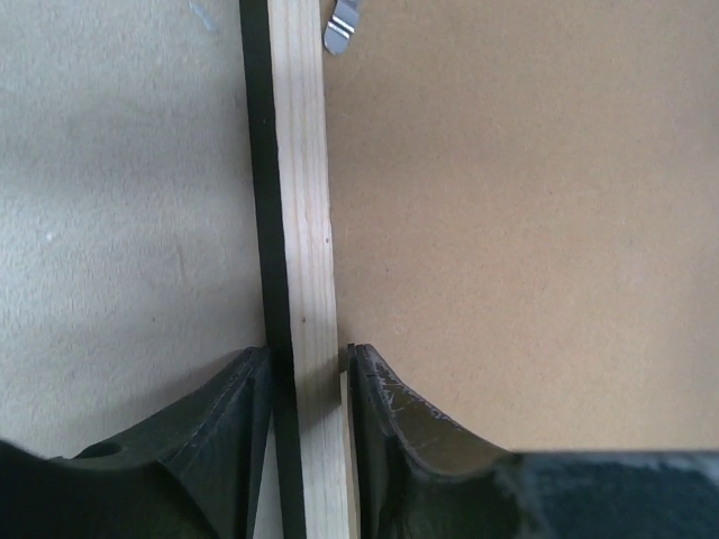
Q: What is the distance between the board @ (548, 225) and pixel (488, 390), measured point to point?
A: 7.7cm
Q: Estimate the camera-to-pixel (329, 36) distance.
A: 14.9cm
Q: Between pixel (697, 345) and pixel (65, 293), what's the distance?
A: 33.1cm
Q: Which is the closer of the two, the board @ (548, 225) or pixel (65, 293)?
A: pixel (65, 293)
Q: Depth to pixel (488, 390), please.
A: 20.6cm
